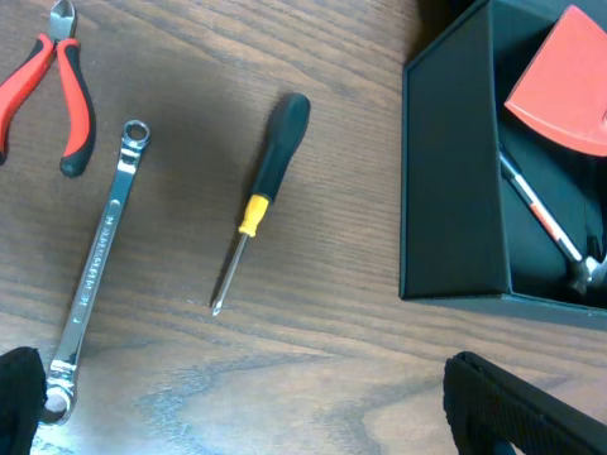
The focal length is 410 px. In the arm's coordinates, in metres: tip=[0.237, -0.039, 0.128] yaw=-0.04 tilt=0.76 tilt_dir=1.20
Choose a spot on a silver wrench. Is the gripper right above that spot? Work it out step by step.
Silver wrench: pixel (61, 378)
Spot straight below the gripper: (167, 350)
Gap right in the picture ≈ -0.053 m
Gap up in the picture ≈ -0.013 m
Picture right, in the arm's axes = (cos(yaw), sin(yaw)) = (cos(-0.04), sin(-0.04)) = (0.999, -0.040)
Picture up, in the arm's axes = (-sin(yaw), cos(yaw)) = (0.040, 0.999)
Move = gap right × picture right + gap up × picture up = -0.053 × (0.999, -0.040) + (-0.013) × (0.040, 0.999) = (-0.053, -0.011) m
New position = tip + move = (0.237, -0.039) + (-0.053, -0.011) = (0.184, -0.050) m
Distance to move = √((-0.053)² + (-0.011)²) = 0.054 m
Lined up (within 0.02 m)? 0.054 ≥ 0.02, so no
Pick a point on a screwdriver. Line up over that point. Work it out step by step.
Screwdriver: pixel (288, 119)
Spot straight below the gripper: (167, 350)
Gap right in the picture ≈ 0.063 m
Gap up in the picture ≈ 0.140 m
Picture right, in the arm's axes = (cos(yaw), sin(yaw)) = (cos(-0.04), sin(-0.04)) = (0.999, -0.040)
Picture up, in the arm's axes = (-sin(yaw), cos(yaw)) = (0.040, 0.999)
Move = gap right × picture right + gap up × picture up = 0.063 × (0.999, -0.040) + 0.140 × (0.040, 0.999) = (0.069, 0.137) m
New position = tip + move = (0.237, -0.039) + (0.069, 0.137) = (0.306, 0.098) m
Distance to move = √(0.069² + 0.137²) = 0.153 m
Lined up before the move (within 0.02 m)? 0.153 ≥ 0.02, so no
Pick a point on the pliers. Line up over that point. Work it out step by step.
Pliers: pixel (13, 92)
Spot straight below the gripper: (167, 350)
Gap right in the picture ≈ -0.092 m
Gap up in the picture ≈ 0.133 m
Picture right, in the arm's axes = (cos(yaw), sin(yaw)) = (cos(-0.04), sin(-0.04)) = (0.999, -0.040)
Picture up, in the arm's axes = (-sin(yaw), cos(yaw)) = (0.040, 0.999)
Move = gap right × picture right + gap up × picture up = -0.092 × (0.999, -0.040) + 0.133 × (0.040, 0.999) = (-0.087, 0.137) m
New position = tip + move = (0.237, -0.039) + (-0.087, 0.137) = (0.150, 0.098) m
Distance to move = √((-0.087)² + 0.137²) = 0.162 m
Lined up before the move (within 0.02 m)? 0.162 ≥ 0.02, so no
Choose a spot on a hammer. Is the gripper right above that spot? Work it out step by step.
Hammer: pixel (587, 269)
Spot straight below the gripper: (167, 350)
Gap right in the picture ≈ 0.309 m
Gap up in the picture ≈ 0.058 m
Picture right, in the arm's axes = (cos(yaw), sin(yaw)) = (cos(-0.04), sin(-0.04)) = (0.999, -0.040)
Picture up, in the arm's axes = (-sin(yaw), cos(yaw)) = (0.040, 0.999)
Move = gap right × picture right + gap up × picture up = 0.309 × (0.999, -0.040) + 0.058 × (0.040, 0.999) = (0.311, 0.046) m
New position = tip + move = (0.237, -0.039) + (0.311, 0.046) = (0.548, 0.007) m
Distance to move = √(0.311² + 0.046²) = 0.314 m
Lined up (within 0.02 m)? 0.314 ≥ 0.02, so no
